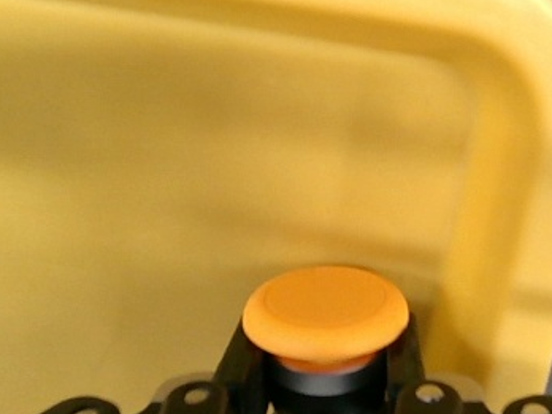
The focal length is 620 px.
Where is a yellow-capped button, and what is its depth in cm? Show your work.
Pixel: (324, 319)
Opposite edges: (243, 318), (406, 318)
Span in pixels = 406 - 243 = 163 px
True span ~ 3.6 cm
Depth = focal length * true span / span in pixels = 620 * 3.6 / 163 = 13.7 cm
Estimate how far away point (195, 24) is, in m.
0.15
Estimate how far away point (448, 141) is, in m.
0.15
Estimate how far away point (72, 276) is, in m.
0.17
